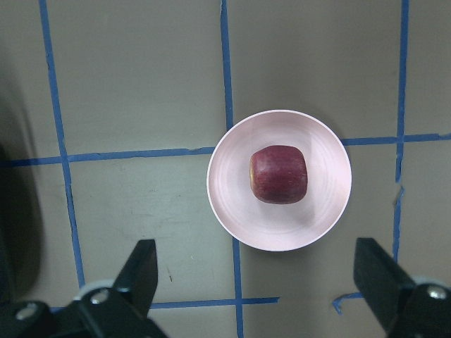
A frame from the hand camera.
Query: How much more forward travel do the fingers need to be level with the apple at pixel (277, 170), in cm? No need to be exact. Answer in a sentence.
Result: Only counting the approach direction, the apple at pixel (277, 170) is forward of the fingertip plane by 24 centimetres.
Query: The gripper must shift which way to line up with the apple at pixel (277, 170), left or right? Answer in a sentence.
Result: Aligning the TCP with the apple at pixel (277, 170) requires a shift to the right.
